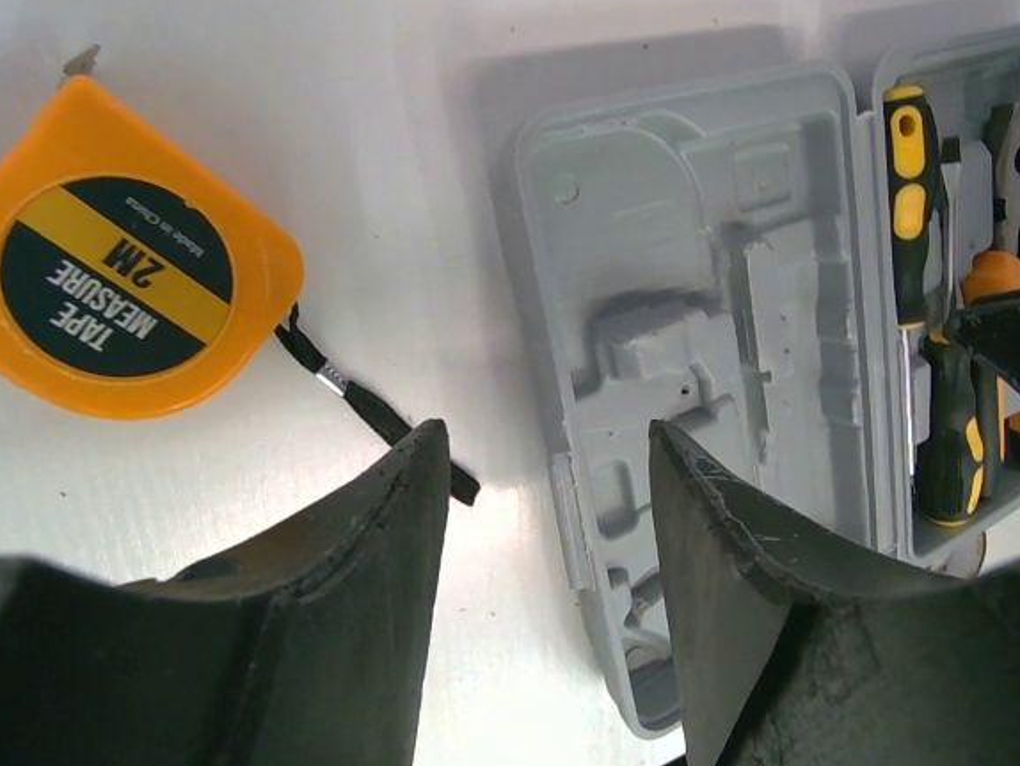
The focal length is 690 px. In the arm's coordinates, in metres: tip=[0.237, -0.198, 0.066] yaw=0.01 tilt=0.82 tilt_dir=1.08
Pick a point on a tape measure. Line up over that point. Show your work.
Tape measure: pixel (139, 279)
Going straight down, the gripper lands at: (459, 388)
Offset right in the image ≈ -0.076 m
Offset up in the image ≈ 0.036 m
Image right, in the arm's axes = (cos(yaw), sin(yaw)) = (cos(0.01), sin(0.01)) = (1.000, 0.010)
Image up, in the arm's axes = (-sin(yaw), cos(yaw)) = (-0.010, 1.000)
Move = offset right × image right + offset up × image up = -0.076 × (1.000, 0.010) + 0.036 × (-0.010, 1.000) = (-0.076, 0.035) m
New position = tip + move = (0.237, -0.198) + (-0.076, 0.035) = (0.161, -0.163) m
Length of the move = √((-0.076)² + 0.035²) = 0.084 m
Lined up before the move (within 0.02 m)? 0.084 ≥ 0.02, so no
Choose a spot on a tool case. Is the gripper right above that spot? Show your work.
Tool case: pixel (704, 276)
Going straight down, the gripper lands at: (459, 388)
Offset right in the image ≈ 0.079 m
Offset up in the image ≈ 0.029 m
Image right, in the arm's axes = (cos(yaw), sin(yaw)) = (cos(0.01), sin(0.01)) = (1.000, 0.010)
Image up, in the arm's axes = (-sin(yaw), cos(yaw)) = (-0.010, 1.000)
Move = offset right × image right + offset up × image up = 0.079 × (1.000, 0.010) + 0.029 × (-0.010, 1.000) = (0.079, 0.030) m
New position = tip + move = (0.237, -0.198) + (0.079, 0.030) = (0.316, -0.168) m
Length of the move = √(0.079² + 0.030²) = 0.085 m
Lined up (within 0.02 m)? 0.085 ≥ 0.02, so no
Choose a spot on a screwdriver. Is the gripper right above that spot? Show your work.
Screwdriver: pixel (910, 125)
Going straight down, the gripper lands at: (459, 388)
Offset right in the image ≈ 0.151 m
Offset up in the image ≈ 0.078 m
Image right, in the arm's axes = (cos(yaw), sin(yaw)) = (cos(0.01), sin(0.01)) = (1.000, 0.010)
Image up, in the arm's axes = (-sin(yaw), cos(yaw)) = (-0.010, 1.000)
Move = offset right × image right + offset up × image up = 0.151 × (1.000, 0.010) + 0.078 × (-0.010, 1.000) = (0.150, 0.080) m
New position = tip + move = (0.237, -0.198) + (0.150, 0.080) = (0.387, -0.118) m
Length of the move = √(0.150² + 0.080²) = 0.170 m
Lined up (within 0.02 m)? 0.170 ≥ 0.02, so no
